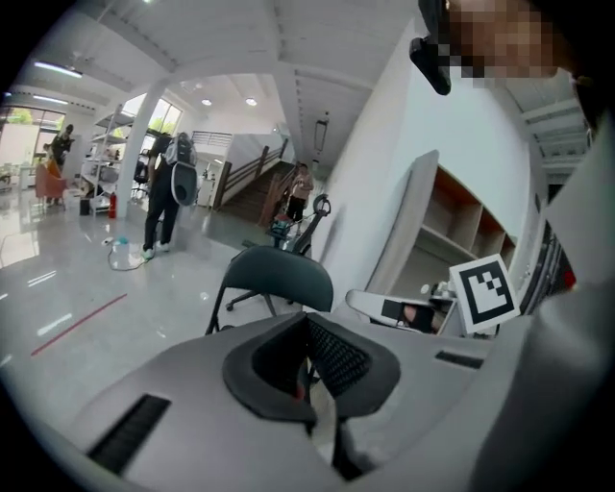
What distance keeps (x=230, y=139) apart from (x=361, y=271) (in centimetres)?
426.9

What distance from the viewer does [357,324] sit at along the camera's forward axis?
85 millimetres

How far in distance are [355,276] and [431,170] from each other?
0.475 meters

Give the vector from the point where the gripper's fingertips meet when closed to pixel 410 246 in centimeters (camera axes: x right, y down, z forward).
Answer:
(32.4, -4.3, 28.5)

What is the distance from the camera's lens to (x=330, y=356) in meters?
0.077

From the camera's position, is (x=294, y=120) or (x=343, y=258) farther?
(x=294, y=120)

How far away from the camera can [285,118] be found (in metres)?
2.484

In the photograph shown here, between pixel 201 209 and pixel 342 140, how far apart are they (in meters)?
3.844

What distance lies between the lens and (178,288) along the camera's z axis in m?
1.023

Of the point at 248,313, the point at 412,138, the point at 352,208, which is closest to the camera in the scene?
the point at 412,138

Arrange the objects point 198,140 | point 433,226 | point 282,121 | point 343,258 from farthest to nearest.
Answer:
point 282,121 → point 198,140 → point 343,258 → point 433,226

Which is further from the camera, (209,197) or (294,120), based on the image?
(209,197)

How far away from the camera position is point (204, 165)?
3.282 m

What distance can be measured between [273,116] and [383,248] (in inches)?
204.07

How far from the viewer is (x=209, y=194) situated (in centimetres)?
337.1

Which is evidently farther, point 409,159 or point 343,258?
point 343,258

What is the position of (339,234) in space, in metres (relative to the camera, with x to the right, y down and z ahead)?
(0.251, -0.060, 1.026)

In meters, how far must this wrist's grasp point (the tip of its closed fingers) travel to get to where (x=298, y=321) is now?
0.020

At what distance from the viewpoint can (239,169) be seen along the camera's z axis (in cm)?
381.4

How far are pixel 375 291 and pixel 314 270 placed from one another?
24.9 centimetres

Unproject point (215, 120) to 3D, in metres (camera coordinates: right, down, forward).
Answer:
(-2.507, -3.461, 2.952)

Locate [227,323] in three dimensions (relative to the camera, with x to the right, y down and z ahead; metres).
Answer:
(-0.595, 0.617, 0.951)

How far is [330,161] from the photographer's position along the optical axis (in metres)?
4.148

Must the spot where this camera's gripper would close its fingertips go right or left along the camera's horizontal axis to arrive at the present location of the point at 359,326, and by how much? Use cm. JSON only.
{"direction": "right", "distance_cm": 2.7}

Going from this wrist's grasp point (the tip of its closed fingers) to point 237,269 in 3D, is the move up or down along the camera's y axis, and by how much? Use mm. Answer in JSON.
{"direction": "down", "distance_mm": 45}

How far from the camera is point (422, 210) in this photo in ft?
1.220

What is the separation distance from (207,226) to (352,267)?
2847 millimetres
